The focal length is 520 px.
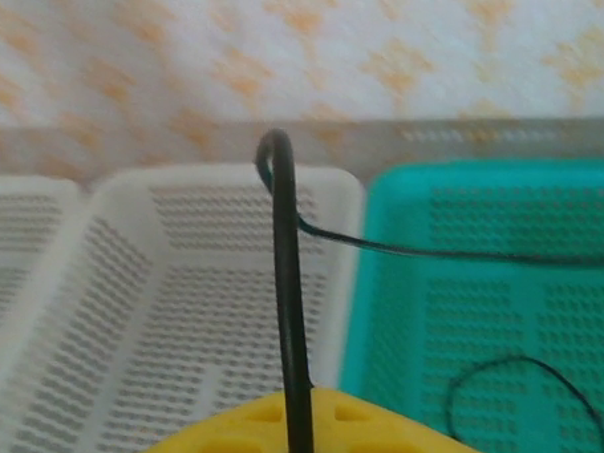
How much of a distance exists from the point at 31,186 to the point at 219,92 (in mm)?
217

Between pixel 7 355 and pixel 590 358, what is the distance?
1.486ft

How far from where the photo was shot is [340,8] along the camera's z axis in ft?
1.313

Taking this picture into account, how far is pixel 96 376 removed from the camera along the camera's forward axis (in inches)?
18.37

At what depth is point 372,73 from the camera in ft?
1.447

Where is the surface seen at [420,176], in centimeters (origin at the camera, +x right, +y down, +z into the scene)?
(9.7, -4.1, 42.4)

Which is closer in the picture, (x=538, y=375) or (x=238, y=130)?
(x=538, y=375)

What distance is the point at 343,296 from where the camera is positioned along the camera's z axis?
367 mm

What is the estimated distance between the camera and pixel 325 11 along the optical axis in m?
0.404

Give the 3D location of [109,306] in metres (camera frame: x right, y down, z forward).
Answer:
(-0.179, 0.074, 0.487)

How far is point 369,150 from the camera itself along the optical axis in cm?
51.2

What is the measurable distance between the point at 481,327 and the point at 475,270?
0.056 metres

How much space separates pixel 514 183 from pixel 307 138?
20.4cm

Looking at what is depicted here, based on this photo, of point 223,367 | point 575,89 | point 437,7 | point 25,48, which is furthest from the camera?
point 25,48

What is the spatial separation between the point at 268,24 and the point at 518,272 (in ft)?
1.002

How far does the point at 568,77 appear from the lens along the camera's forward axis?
15.86 inches

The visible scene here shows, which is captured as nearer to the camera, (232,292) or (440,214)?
(440,214)

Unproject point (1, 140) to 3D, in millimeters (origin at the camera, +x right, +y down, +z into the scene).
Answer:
(-362, -104, 628)

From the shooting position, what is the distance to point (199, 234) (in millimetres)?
528

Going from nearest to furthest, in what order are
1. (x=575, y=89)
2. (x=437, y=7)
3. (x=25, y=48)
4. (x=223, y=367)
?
(x=437, y=7) < (x=575, y=89) < (x=223, y=367) < (x=25, y=48)

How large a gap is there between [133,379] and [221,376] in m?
0.085

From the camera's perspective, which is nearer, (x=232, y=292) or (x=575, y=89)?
(x=575, y=89)

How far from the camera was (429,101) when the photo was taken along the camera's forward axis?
1.479ft
